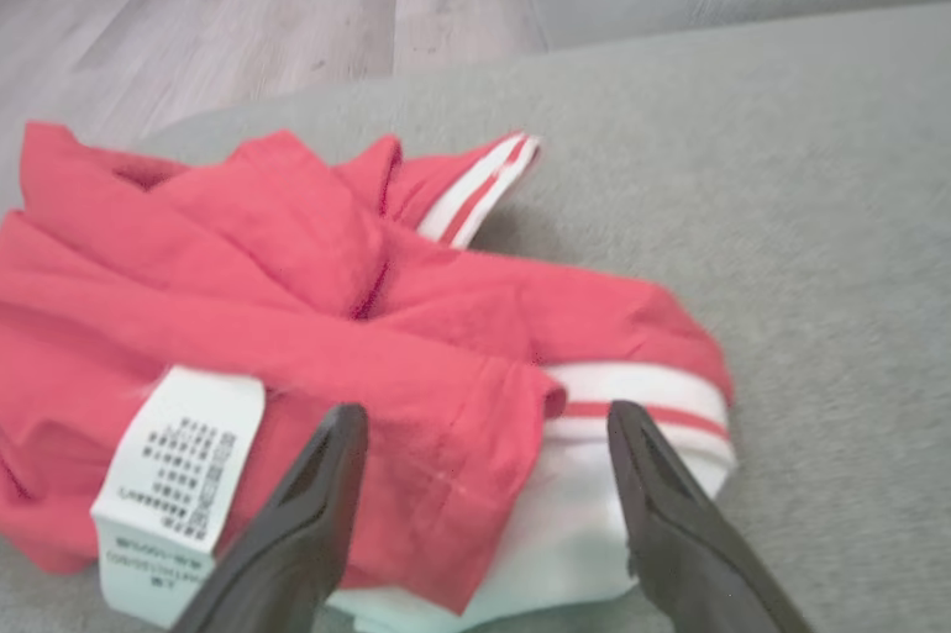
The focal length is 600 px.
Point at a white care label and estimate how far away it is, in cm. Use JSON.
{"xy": [184, 475], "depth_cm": 11.3}
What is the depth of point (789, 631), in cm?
6.2
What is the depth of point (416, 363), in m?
0.112
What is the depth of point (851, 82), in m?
0.238
